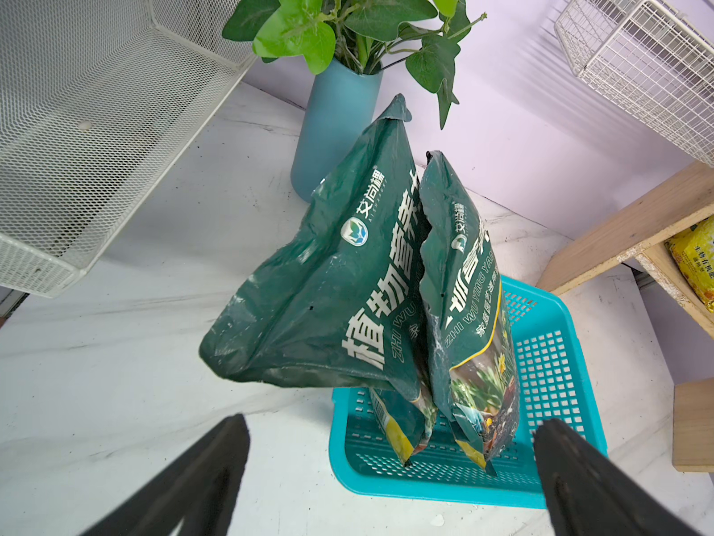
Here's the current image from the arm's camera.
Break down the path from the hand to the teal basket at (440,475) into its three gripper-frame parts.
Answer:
0.042 m right, 0.228 m down and 0.119 m forward to reach the teal basket.
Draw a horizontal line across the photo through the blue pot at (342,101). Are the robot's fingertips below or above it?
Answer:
In the photo, the robot's fingertips are below the blue pot at (342,101).
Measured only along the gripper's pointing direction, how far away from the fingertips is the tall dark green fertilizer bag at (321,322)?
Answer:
That'd be 0.073 m.
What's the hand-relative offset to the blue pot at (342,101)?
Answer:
You'd move 0.066 m left, 0.088 m up and 0.333 m forward.
